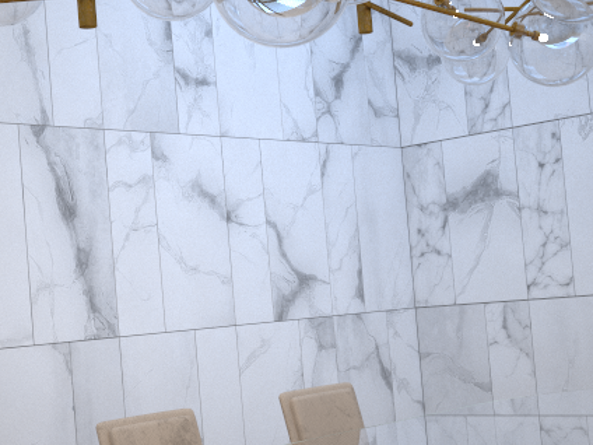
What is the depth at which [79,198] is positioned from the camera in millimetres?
7246

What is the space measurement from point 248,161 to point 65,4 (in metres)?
1.72

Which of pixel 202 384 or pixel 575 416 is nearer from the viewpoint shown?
pixel 575 416

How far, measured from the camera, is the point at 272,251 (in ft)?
27.7

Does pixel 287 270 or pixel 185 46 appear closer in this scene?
pixel 185 46

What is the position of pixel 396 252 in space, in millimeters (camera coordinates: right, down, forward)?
(764, 231, 9514)

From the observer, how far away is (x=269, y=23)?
7.70ft

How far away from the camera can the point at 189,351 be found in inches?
306

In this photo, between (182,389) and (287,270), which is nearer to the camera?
(182,389)

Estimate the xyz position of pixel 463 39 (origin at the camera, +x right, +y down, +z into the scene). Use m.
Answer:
(0.54, -0.59, 4.06)

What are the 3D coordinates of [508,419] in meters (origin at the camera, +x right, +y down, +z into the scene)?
(0.85, 0.79, 5.01)

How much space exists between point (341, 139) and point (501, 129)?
1.17 metres

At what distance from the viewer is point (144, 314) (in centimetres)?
753

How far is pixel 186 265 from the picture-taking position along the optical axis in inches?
309

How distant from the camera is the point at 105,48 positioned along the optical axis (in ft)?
24.7

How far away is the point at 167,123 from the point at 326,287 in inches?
71.0

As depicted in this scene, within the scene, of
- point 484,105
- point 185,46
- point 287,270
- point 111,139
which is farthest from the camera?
point 484,105

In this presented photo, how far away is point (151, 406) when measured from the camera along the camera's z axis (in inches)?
295

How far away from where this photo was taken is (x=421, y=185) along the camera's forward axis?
31.4ft

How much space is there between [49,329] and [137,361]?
26.9 inches

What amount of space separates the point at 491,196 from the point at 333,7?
6.93m

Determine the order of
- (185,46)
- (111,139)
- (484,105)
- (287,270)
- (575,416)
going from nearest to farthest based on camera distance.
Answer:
(575,416), (111,139), (185,46), (287,270), (484,105)

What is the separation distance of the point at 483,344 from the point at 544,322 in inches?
21.7
